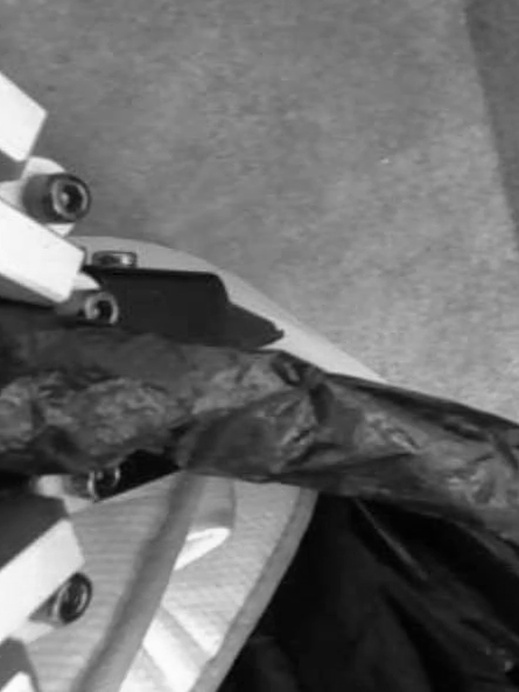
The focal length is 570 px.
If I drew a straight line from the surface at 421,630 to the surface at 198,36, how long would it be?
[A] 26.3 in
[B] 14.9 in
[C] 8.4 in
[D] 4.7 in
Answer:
B
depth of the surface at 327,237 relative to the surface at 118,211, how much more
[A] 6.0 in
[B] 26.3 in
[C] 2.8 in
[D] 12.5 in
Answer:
C
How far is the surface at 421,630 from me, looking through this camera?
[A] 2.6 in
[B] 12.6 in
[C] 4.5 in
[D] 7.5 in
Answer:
D
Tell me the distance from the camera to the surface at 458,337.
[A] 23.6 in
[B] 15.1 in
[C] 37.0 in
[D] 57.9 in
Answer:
A
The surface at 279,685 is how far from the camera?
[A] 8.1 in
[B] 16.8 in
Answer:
A
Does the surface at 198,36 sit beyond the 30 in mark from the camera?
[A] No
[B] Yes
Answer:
A
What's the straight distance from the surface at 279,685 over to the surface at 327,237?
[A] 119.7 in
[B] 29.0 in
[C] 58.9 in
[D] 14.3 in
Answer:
D
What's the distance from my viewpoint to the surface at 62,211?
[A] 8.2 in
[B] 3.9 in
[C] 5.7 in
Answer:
B
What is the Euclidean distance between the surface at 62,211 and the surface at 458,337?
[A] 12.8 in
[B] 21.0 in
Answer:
B
